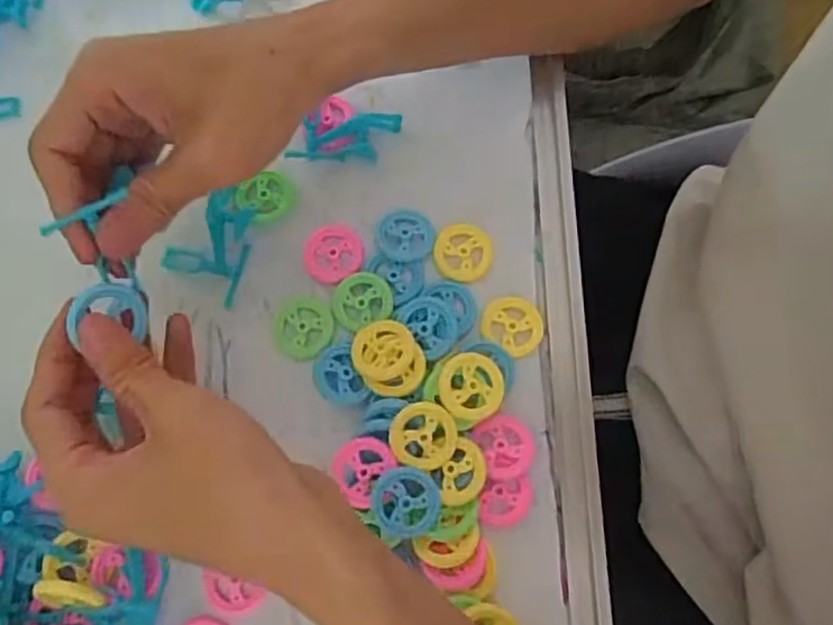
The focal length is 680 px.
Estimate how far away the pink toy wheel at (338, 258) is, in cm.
34.2
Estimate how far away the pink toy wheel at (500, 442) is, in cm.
31.0
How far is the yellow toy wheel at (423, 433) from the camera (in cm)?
29.9
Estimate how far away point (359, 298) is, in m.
0.329
